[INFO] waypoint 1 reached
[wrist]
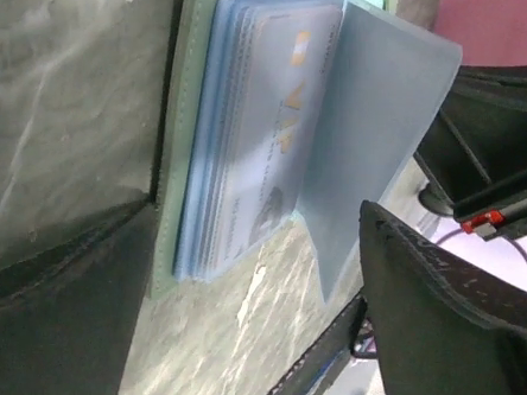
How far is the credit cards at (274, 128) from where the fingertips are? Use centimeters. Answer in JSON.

{"estimate_cm": 2.9}

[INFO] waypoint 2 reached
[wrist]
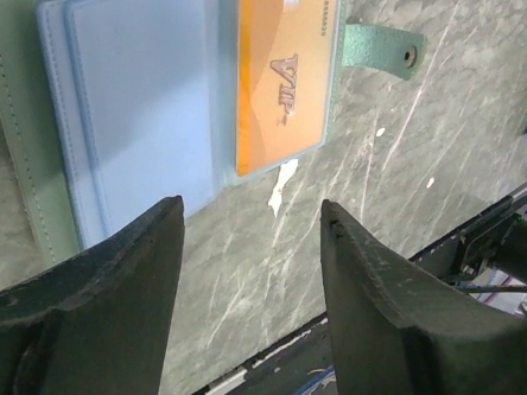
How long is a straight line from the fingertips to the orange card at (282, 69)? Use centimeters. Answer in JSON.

{"estimate_cm": 8.5}

